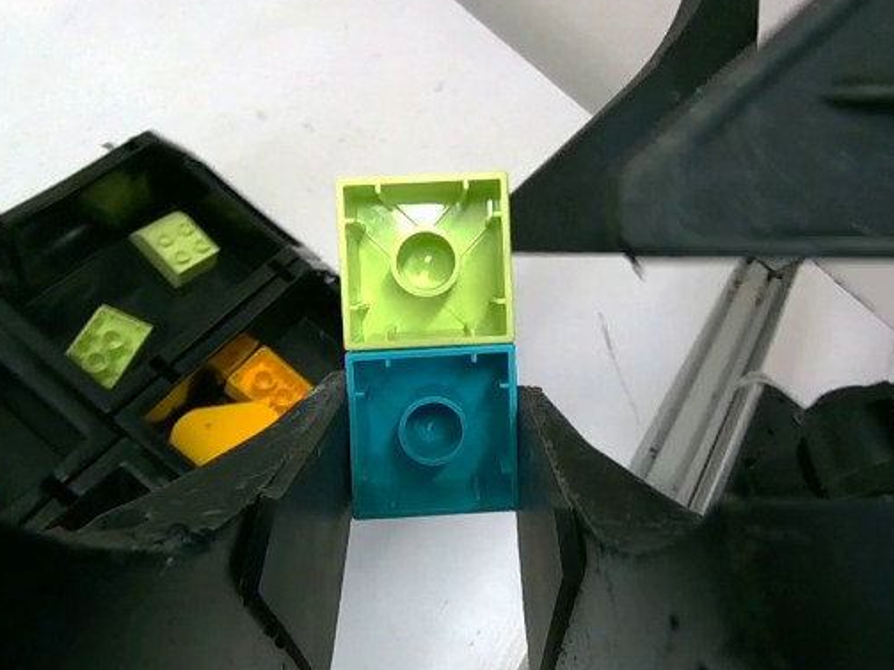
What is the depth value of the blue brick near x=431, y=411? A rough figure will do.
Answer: 0.13m
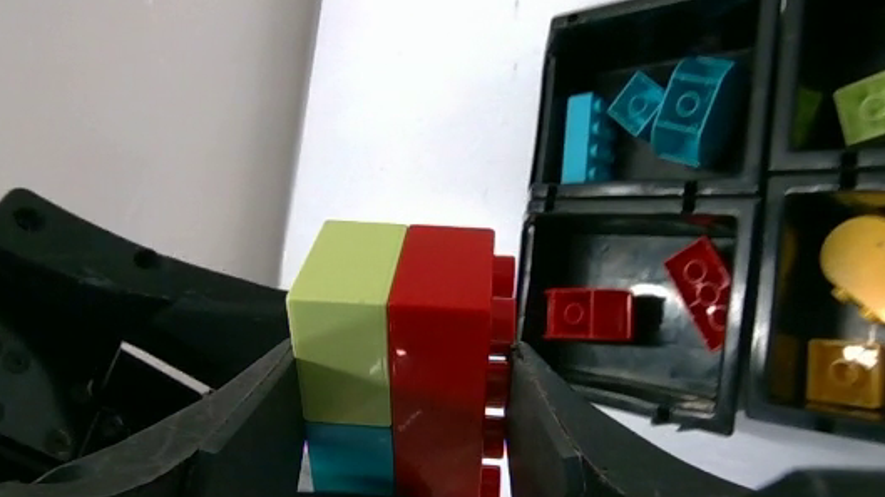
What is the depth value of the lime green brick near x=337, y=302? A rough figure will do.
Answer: 0.12m
